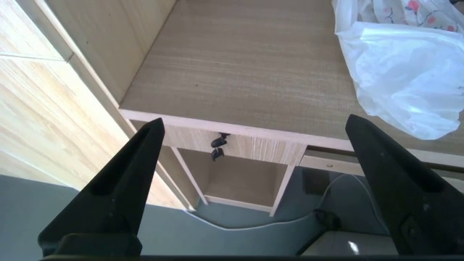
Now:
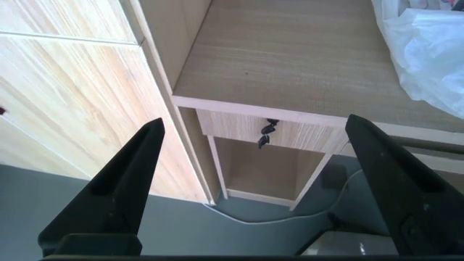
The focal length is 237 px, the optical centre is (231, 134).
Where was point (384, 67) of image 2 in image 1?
[340, 77]
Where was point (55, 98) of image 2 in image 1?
[4, 110]
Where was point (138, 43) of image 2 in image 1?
[65, 59]
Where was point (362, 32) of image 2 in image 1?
[322, 41]
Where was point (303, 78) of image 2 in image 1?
[254, 90]
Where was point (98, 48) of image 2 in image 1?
[28, 64]
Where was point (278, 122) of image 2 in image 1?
[228, 135]
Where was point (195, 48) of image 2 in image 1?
[149, 58]
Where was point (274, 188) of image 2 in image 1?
[252, 195]
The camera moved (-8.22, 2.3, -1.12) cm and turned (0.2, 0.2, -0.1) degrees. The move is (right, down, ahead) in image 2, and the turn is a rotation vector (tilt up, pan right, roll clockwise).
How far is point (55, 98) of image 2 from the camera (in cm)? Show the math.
Match in image 1: (4, 110)
Lens distortion: small
Corrected for the turn = (4, 110) rotated by (-0.2, -0.2, 0.1) degrees = (3, 110)
Parallax in x = 3 - 55 = -52 px
Pixels from centre = 3 - 231 = -228 px
Depth = (focal length * move right - pixels from centre * move ahead) / parallax = (237 * (-8.22) - (-228) * (-1.12)) / (-52) = (-1948.14 - 255.36) / (-52) = -2203.5 / (-52) = 42.4 cm
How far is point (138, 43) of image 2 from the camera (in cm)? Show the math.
Match in image 1: (65, 59)
Lens distortion: small
Corrected for the turn = (65, 59) rotated by (-0.2, -0.2, 0.1) degrees = (64, 59)
Parallax in x = 64 - 138 = -74 px
Pixels from centre = 64 - 231 = -167 px
Depth = (focal length * move right - pixels from centre * move ahead) / parallax = (237 * (-8.22) - (-167) * (-1.12)) / (-74) = (-1948.14 - 187.04) / (-74) = -2135.18 / (-74) = 28.9 cm
